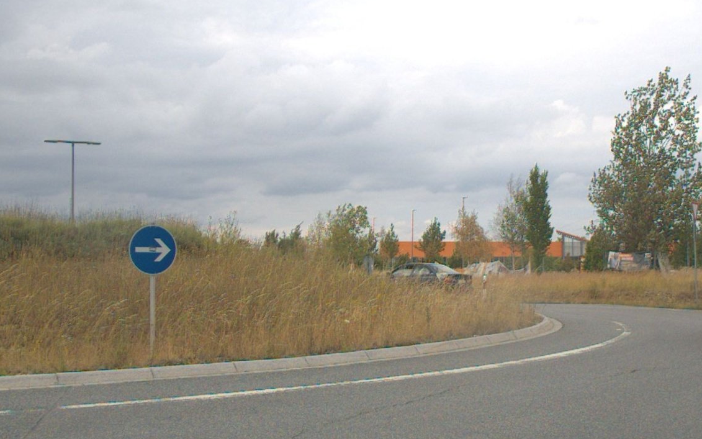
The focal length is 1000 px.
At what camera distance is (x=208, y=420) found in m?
8.42

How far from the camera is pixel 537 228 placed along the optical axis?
59.0m

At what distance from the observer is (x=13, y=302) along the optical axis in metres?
14.3

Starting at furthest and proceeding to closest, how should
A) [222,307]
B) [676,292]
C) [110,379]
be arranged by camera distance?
1. [676,292]
2. [222,307]
3. [110,379]

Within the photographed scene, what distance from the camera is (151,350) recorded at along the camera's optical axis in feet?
39.9

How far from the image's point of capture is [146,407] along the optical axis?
9108 mm

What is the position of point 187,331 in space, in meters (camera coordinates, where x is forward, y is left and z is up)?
(14.04, 2.27, -1.49)

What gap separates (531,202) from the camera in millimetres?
58734

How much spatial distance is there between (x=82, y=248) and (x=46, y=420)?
1031 centimetres

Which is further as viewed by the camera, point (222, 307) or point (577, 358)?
point (222, 307)

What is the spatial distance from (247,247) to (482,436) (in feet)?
42.5

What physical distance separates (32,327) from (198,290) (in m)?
3.16

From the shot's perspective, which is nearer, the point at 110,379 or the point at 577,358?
the point at 110,379

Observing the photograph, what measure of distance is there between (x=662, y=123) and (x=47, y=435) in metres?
46.7

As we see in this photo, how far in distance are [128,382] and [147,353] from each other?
5.30ft

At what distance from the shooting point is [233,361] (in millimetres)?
11749

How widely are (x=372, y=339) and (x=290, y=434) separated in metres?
6.04

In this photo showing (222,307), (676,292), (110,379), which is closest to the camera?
(110,379)

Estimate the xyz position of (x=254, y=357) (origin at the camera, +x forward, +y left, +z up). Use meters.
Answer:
(12.14, 1.16, -1.59)

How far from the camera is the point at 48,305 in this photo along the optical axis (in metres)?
14.1

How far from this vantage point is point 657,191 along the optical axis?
164 feet

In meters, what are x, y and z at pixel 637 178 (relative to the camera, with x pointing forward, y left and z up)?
(50.96, -14.74, 2.01)

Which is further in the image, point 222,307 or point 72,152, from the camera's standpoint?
point 72,152
